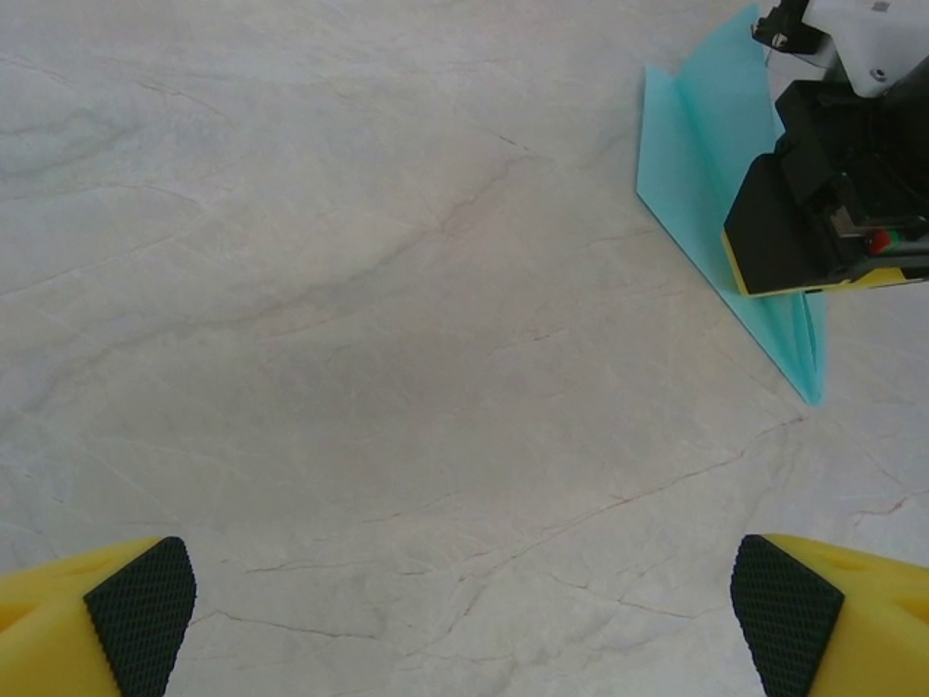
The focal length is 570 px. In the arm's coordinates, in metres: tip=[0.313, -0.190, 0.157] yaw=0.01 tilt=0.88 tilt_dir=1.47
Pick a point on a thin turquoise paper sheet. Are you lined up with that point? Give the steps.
Thin turquoise paper sheet: pixel (707, 122)
Going straight down, the gripper lands at: (411, 589)
Gap right in the image ≈ 0.156 m
Gap up in the image ≈ 0.235 m
Image right, in the arm's axes = (cos(yaw), sin(yaw)) = (cos(0.01), sin(0.01)) = (1.000, 0.010)
Image up, in the arm's axes = (-sin(yaw), cos(yaw)) = (-0.010, 1.000)
Move = gap right × image right + gap up × image up = 0.156 × (1.000, 0.010) + 0.235 × (-0.010, 1.000) = (0.154, 0.237) m
Target = tip + move = (0.313, -0.190) + (0.154, 0.237) = (0.467, 0.047) m
Length of the move = √(0.154² + 0.237²) = 0.283 m
Lined up (within 0.02 m)? 0.283 ≥ 0.02, so no
